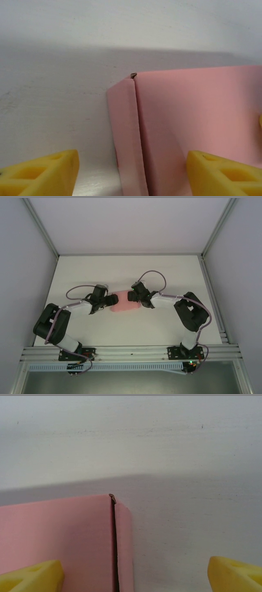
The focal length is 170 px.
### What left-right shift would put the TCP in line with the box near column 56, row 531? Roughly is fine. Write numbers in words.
five centimetres to the left

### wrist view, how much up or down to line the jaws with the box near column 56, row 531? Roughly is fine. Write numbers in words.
one centimetre up

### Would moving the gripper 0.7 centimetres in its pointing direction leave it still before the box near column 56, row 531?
yes

